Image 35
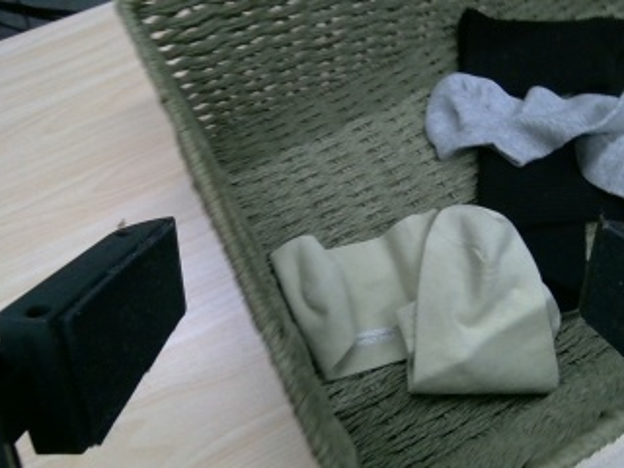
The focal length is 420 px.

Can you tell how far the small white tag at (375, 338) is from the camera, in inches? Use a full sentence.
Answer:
In this image, the depth of the small white tag at (375, 338) is roughly 9.5 in.
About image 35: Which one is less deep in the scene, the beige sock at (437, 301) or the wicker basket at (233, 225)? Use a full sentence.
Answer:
Checking the beige sock at (437, 301) against the wicker basket at (233, 225), the one with less depth is the wicker basket.
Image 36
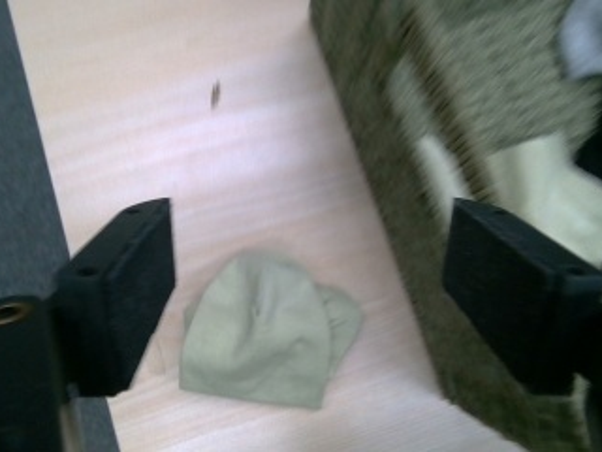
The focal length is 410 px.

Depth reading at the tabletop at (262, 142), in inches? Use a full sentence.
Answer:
The camera is separated from the tabletop at (262, 142) by 10.1 in.
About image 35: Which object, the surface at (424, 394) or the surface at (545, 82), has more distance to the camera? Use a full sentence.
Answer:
Between the surface at (545, 82) and the surface at (424, 394), the one that lies farther from the camera is the surface at (545, 82).
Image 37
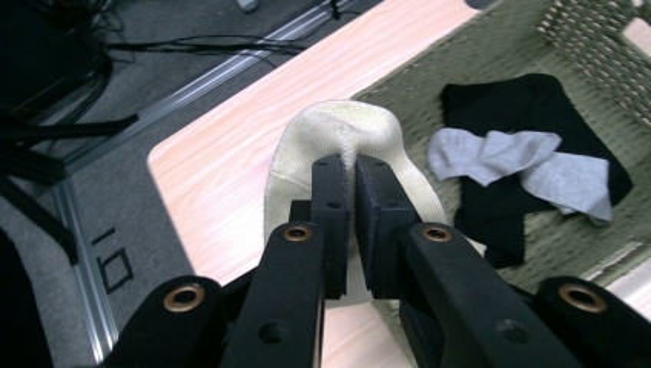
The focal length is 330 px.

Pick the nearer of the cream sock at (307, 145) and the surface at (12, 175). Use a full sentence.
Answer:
Weighing the cream sock at (307, 145) against the surface at (12, 175) for camera distance, the nearer is the cream sock at (307, 145).
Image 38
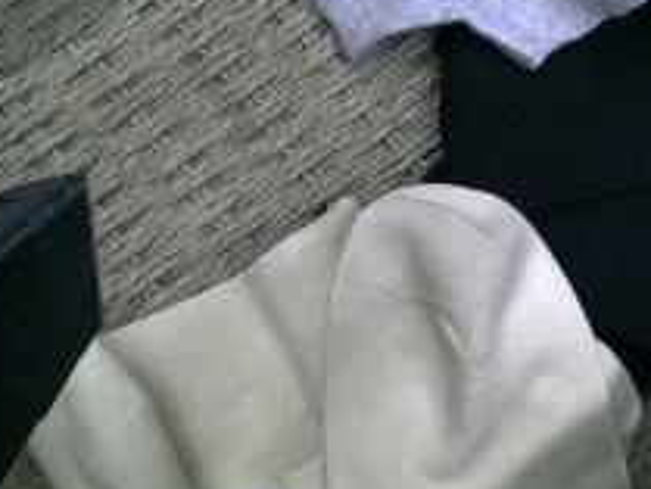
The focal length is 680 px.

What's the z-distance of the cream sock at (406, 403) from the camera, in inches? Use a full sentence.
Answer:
The cream sock at (406, 403) has a depth from the camera of 7.1 in.
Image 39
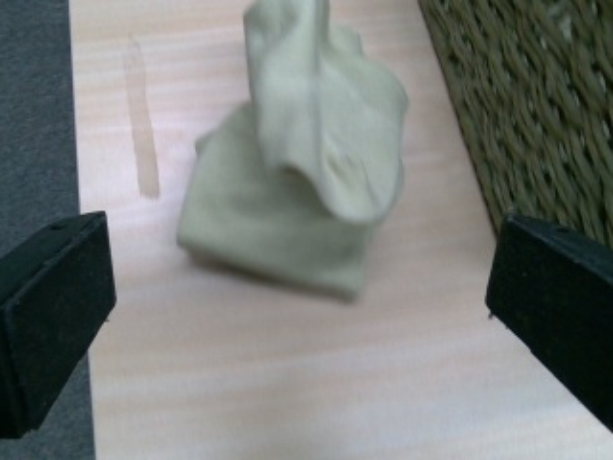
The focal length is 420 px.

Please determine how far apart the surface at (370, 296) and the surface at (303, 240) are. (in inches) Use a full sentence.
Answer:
The surface at (303, 240) lies at a distance from the surface at (370, 296) of about 1.6 in.
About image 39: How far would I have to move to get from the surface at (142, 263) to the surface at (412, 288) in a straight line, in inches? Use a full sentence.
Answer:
The direct distance between the surface at (142, 263) and the surface at (412, 288) works out to 4.8 in.
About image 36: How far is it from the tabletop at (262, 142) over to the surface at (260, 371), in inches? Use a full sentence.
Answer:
In the real scene, the tabletop at (262, 142) and the surface at (260, 371) are separated by 5.4 in, point to point.
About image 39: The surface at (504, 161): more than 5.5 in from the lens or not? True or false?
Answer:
True
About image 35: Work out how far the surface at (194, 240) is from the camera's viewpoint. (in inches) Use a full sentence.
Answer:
The camera is separated from the surface at (194, 240) by 11.6 in.
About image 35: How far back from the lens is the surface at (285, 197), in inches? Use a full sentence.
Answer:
Seen from the camera, the surface at (285, 197) lies at a depth of 11.5 in.
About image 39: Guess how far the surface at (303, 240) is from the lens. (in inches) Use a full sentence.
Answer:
The camera is separated from the surface at (303, 240) by 7.0 in.
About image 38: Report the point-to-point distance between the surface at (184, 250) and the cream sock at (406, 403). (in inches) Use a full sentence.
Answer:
The straight-line distance between the surface at (184, 250) and the cream sock at (406, 403) is 3.0 in.
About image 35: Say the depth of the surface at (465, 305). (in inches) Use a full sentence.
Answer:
The distance from the camera to the surface at (465, 305) is 9.4 in.
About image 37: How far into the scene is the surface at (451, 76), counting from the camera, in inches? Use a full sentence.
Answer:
The camera sees the surface at (451, 76) at a depth of 16.4 in.
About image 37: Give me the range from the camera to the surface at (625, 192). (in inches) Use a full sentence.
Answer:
Measured from the camera, the surface at (625, 192) is 14.8 in away.
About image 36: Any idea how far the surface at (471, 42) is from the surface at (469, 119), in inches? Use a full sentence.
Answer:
The Euclidean distance from the surface at (471, 42) to the surface at (469, 119) measures 6.4 in.
